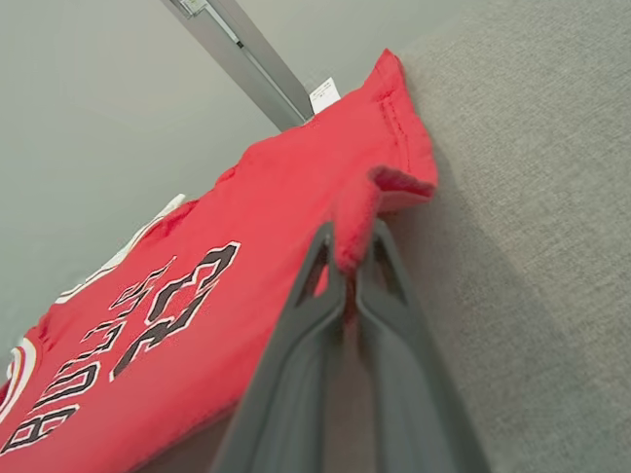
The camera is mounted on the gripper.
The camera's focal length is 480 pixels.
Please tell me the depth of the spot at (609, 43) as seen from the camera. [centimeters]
The spot at (609, 43) sits about 22.7 cm away.
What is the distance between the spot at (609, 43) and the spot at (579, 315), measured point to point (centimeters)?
It comes to 15.3 cm.
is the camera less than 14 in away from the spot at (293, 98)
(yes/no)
no
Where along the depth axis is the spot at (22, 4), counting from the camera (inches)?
Roughly 22.1 in.
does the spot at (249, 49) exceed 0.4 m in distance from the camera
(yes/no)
yes
